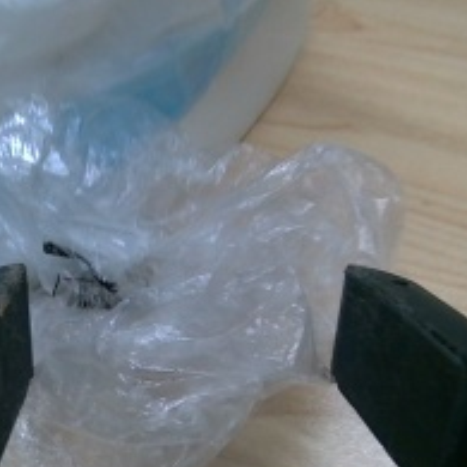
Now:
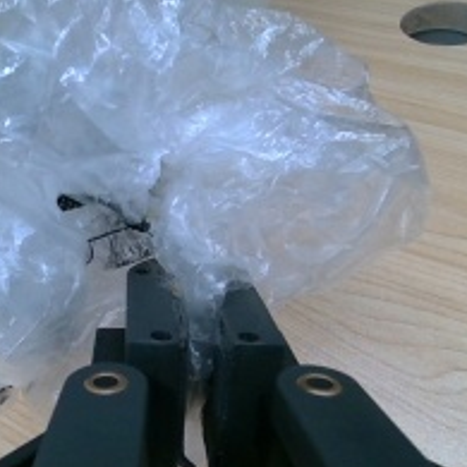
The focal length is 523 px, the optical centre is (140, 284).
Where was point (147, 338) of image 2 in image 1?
on the gripper
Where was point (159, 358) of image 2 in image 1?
on the gripper
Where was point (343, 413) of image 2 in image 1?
on the gripper
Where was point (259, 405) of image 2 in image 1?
on the gripper
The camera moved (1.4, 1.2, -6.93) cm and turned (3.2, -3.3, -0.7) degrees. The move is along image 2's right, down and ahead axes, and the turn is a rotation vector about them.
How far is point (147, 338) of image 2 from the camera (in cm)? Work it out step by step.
Match in image 1: it moves with the camera, so can't triangulate
Depth by eye ≈ 8.1 cm
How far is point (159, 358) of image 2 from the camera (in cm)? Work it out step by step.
Match in image 1: it moves with the camera, so can't triangulate
Depth by eye ≈ 8.0 cm
